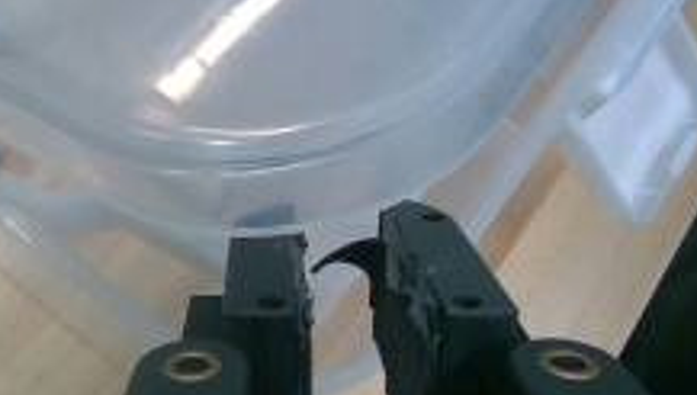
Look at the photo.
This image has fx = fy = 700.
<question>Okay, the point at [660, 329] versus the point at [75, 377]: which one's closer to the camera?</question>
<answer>the point at [75, 377]</answer>
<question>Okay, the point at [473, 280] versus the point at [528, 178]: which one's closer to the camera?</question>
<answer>the point at [473, 280]</answer>
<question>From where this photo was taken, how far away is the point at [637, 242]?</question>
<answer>30.3 centimetres</answer>
